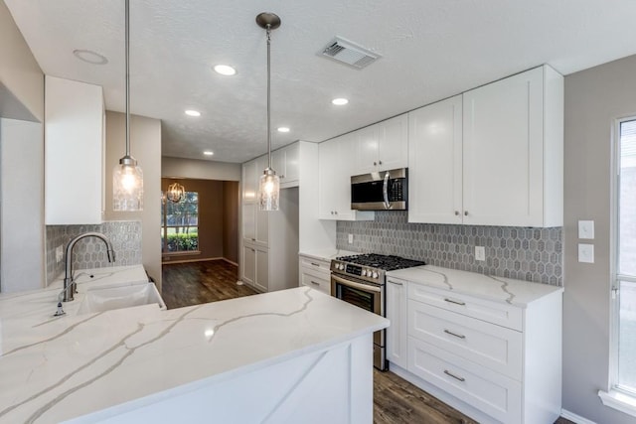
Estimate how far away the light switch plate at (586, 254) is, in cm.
201.0
